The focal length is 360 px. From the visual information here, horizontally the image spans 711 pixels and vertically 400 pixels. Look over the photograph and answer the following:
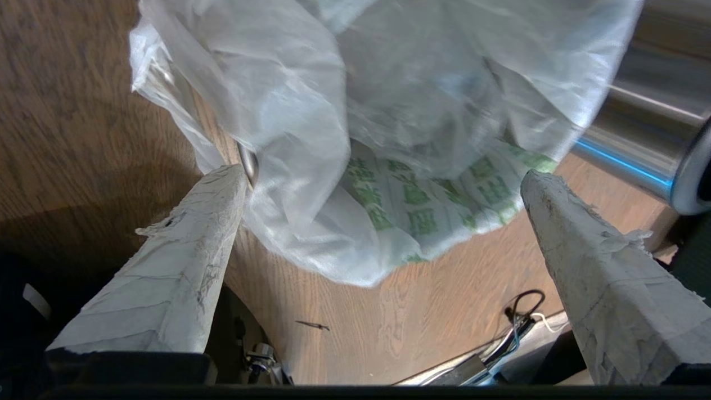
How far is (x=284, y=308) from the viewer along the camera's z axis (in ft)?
2.260

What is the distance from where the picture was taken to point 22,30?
0.328 meters

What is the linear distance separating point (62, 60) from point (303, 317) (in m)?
0.559

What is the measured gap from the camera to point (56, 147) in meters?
0.389

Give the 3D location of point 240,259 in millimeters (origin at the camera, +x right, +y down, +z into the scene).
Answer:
(-182, 93, 577)

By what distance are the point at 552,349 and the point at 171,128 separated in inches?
61.81

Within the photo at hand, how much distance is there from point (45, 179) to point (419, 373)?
1.034m

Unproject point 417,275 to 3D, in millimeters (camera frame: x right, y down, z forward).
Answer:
(135, 166, 798)

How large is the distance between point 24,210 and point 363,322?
2.066 ft

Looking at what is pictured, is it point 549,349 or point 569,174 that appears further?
point 549,349

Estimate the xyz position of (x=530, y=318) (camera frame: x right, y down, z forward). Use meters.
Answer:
(0.569, 0.384, 1.177)

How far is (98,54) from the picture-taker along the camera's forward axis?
35.7cm

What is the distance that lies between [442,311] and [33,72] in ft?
2.942

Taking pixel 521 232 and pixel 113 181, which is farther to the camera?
pixel 521 232

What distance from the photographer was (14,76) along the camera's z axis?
0.343 metres

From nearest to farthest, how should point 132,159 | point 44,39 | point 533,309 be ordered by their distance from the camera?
point 44,39 < point 132,159 < point 533,309

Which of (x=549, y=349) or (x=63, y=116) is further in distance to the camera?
(x=549, y=349)

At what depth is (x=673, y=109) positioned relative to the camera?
11.68 inches

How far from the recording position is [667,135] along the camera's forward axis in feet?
0.994

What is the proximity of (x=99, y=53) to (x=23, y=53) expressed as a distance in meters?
0.059

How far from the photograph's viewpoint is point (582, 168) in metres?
0.806

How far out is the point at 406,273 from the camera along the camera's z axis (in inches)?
30.37

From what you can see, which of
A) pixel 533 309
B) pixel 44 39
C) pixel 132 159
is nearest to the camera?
pixel 44 39
